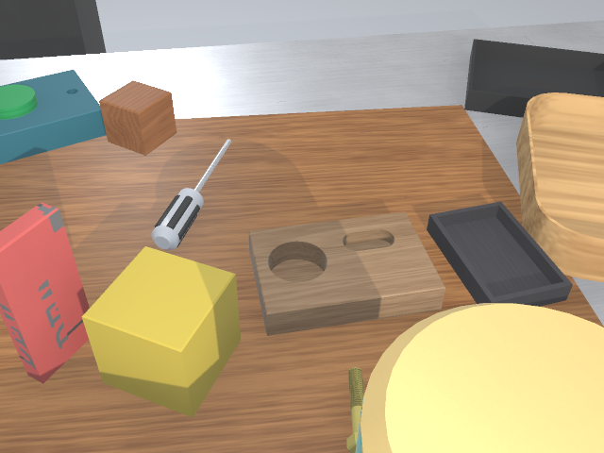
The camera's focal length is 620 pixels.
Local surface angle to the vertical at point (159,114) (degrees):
0
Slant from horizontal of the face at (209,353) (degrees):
90
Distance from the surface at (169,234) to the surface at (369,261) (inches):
4.0
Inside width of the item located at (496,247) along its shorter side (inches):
1.5
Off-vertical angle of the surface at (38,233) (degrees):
0
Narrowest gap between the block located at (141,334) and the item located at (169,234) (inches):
1.5
